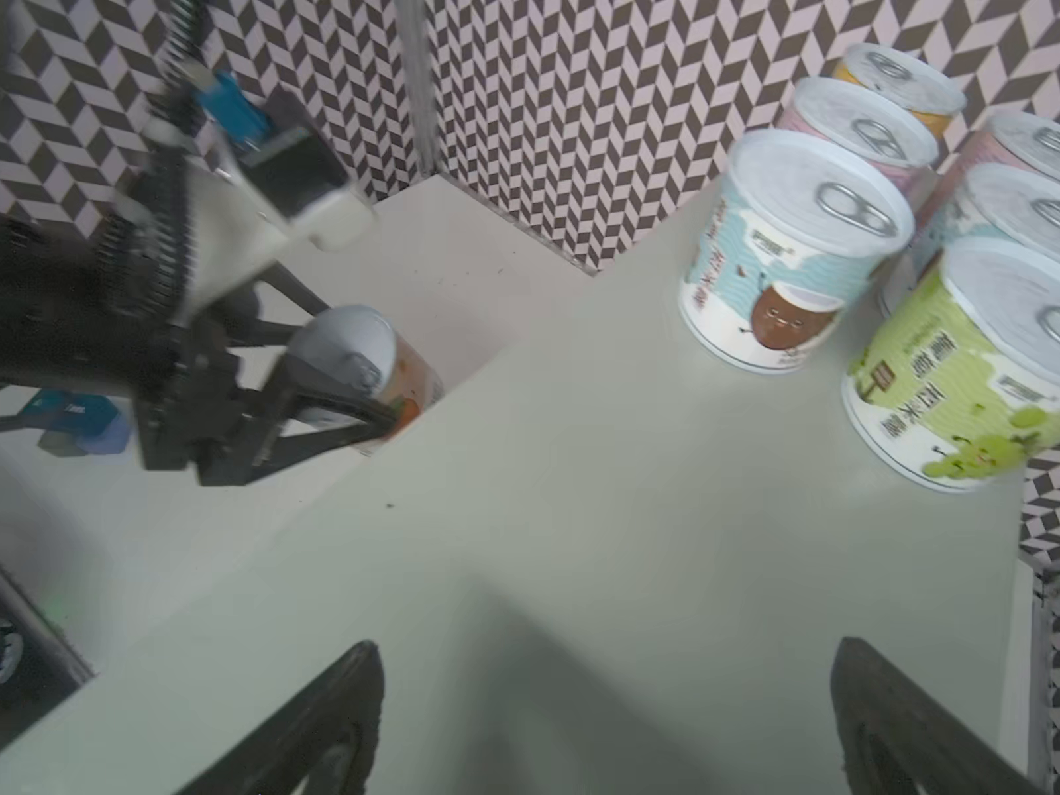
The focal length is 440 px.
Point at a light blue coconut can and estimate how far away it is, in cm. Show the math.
Position in the image: (809, 219)
Opposite edges: (719, 199), (849, 306)
Apparent span = √((849 - 719)² + (306 - 199)²) = 168 px
True span ≈ 6.4 cm
Depth = focal length × true span / apparent span = 440 × 6.4 / 168 = 16.8 cm
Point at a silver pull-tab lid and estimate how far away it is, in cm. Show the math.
Position in the image: (866, 216)
Opposite edges: (817, 189), (896, 230)
Apparent span = √((896 - 817)² + (230 - 189)²) = 89 px
True span ≈ 3.3 cm
Depth = focal length × true span / apparent span = 440 × 3.3 / 89 = 16.3 cm
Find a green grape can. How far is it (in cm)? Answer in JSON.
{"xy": [1008, 354], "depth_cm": 13.9}
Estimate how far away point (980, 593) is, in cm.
16.0
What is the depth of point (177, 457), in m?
0.20
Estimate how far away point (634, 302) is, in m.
0.21
